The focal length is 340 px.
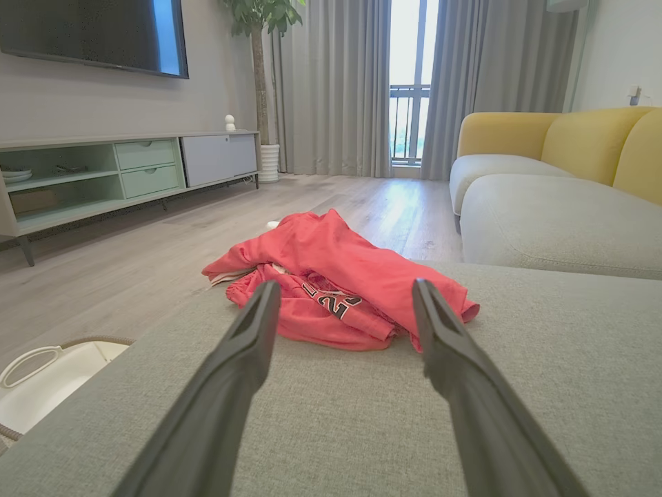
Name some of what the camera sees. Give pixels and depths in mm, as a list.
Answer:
- TV cabinet (95, 172): 1720 mm
- garment (344, 275): 307 mm

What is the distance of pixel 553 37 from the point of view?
116.20 inches

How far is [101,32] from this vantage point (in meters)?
1.871

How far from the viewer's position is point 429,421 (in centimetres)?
22.1

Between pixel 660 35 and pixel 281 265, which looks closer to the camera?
pixel 281 265

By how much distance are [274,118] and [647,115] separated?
3.258 meters

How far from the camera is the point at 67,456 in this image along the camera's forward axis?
22.3 centimetres

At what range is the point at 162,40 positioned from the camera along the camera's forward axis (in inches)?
89.17

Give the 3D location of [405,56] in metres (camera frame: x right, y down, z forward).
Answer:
(0.780, -1.998, 3.528)

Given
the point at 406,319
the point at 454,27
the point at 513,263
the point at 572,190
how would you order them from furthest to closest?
the point at 454,27 → the point at 572,190 → the point at 513,263 → the point at 406,319

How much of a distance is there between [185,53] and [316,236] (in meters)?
2.711

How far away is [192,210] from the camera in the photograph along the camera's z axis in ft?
7.614

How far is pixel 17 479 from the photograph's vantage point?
0.213 m

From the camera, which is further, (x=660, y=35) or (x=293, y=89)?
(x=293, y=89)

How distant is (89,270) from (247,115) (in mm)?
2481

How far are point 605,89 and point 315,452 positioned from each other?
3.026 metres

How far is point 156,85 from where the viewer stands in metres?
2.379

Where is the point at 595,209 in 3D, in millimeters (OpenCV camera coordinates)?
(688, -102, 839)
